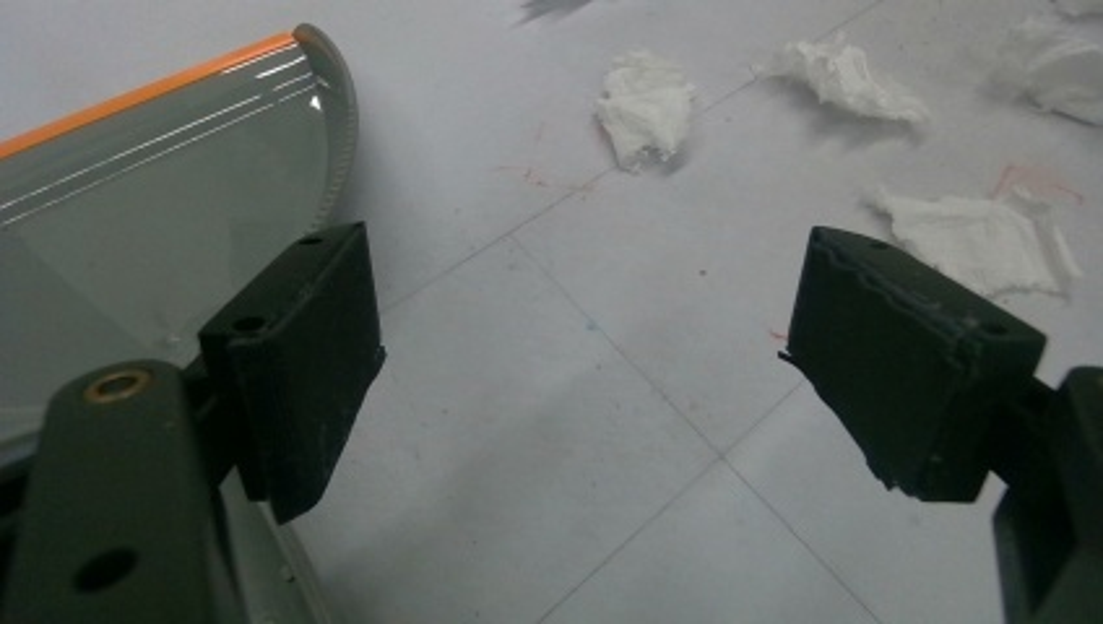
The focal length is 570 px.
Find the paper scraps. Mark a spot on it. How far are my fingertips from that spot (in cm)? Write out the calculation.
Where the fingertips would meet: pixel (576, 287), depth ≈ 10.8 cm
Paper scraps: pixel (649, 107), depth ≈ 20.2 cm
Forward = object depth - fingertip depth = 20.2 - 10.8 = 9.4 cm
Right of the fingertips ≈ 3.0 cm
Down from the fingertips ≈ -6.9 cm
Total distance = sqrt(forward^2 + right^2 + down^2) = sqrt(9.4^2 + 3.0^2 + (-6.9)^2) = 12.0 cm
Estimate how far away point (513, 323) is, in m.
0.17
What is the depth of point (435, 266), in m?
0.18
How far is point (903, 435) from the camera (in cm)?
8.0
